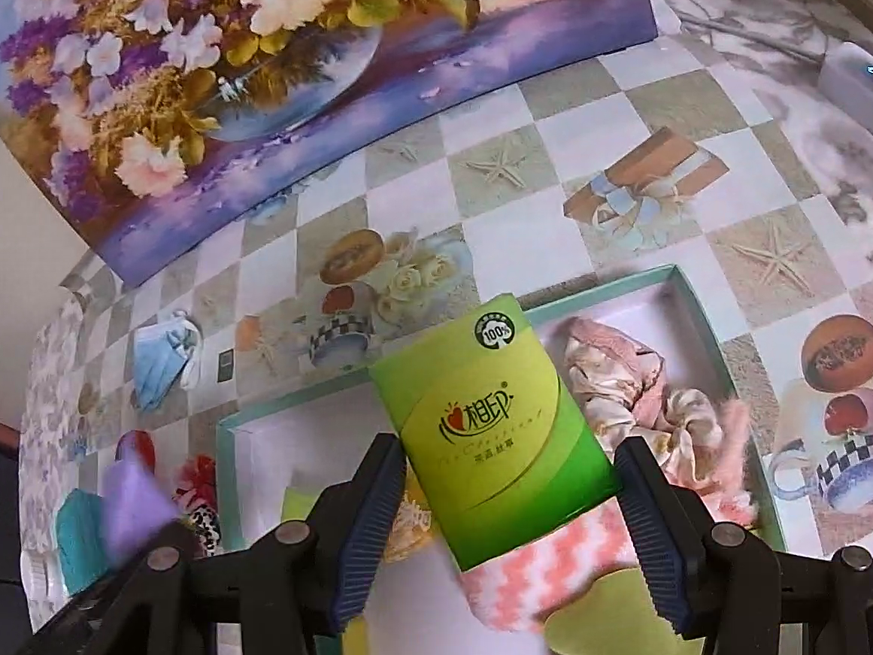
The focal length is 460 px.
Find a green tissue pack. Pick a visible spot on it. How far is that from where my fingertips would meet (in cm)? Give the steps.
Where the fingertips would meet: pixel (508, 448), depth ≈ 12.9 cm
Green tissue pack: pixel (506, 458), depth ≈ 10.8 cm
Forward = object depth - fingertip depth = 10.8 - 12.9 = -2.1 cm
Right of the fingertips ≈ -0.1 cm
Down from the fingertips ≈ -0.3 cm
Straight-line distance = √(forward² + right² + down²) = √((-2.1)² + (-0.1)² + (-0.3)²) = 2.1 cm
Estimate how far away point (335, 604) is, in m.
0.061
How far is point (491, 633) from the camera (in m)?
0.192
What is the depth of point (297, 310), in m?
0.305
